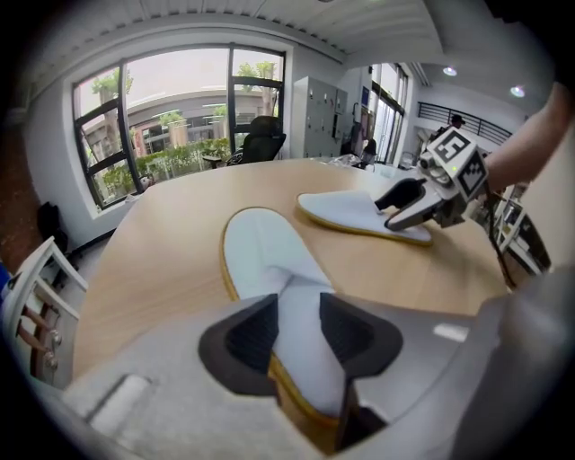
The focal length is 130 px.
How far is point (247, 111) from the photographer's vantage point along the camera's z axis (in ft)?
5.545

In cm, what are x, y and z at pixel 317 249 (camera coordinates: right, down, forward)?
(2.5, 2.3, 13.7)

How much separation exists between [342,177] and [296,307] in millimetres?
475

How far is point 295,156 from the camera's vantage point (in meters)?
2.051

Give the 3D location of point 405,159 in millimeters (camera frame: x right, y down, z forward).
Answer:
(4689, -2849, 4315)

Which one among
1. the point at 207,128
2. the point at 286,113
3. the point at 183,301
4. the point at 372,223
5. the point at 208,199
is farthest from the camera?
the point at 286,113

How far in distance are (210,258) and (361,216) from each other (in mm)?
226

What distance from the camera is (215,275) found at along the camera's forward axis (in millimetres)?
121

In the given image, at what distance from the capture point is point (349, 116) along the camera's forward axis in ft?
6.818

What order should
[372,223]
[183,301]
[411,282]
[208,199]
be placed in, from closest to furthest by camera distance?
[183,301] < [411,282] < [372,223] < [208,199]

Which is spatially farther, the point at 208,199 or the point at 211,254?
the point at 208,199

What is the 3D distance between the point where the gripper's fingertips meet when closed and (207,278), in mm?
94

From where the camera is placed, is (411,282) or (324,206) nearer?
(411,282)

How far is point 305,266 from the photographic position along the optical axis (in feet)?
0.399

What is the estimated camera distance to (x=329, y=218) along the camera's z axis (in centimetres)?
18.2

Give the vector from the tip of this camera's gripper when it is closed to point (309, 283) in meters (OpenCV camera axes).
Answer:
(0.006, -0.005, 0.002)

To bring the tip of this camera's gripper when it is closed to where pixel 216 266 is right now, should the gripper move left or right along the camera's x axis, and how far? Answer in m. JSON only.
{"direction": "left", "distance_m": 0.089}

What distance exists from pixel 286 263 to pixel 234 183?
0.331 meters

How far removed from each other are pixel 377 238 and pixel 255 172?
46.1 centimetres

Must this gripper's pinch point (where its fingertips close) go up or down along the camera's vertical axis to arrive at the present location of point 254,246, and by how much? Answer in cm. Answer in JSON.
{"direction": "up", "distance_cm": 3.4}

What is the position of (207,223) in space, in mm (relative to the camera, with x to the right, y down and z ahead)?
(-137, -7, 195)

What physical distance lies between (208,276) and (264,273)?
0.062m

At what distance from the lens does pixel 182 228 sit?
0.595 ft

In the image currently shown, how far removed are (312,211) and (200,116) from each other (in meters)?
2.379

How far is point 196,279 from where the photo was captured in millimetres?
114

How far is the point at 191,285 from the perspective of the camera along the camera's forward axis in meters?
0.109
